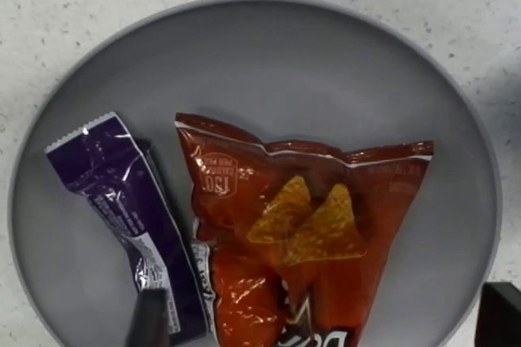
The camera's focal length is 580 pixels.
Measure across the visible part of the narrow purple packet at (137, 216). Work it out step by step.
True size ≈ 12.2 cm
Opposite edges: (77, 130), (205, 314)
Size in pixels = √((205 − 77)² + (314 − 130)²) = 224 px
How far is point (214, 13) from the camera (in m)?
0.264
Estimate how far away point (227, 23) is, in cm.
26.7
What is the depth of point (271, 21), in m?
0.266
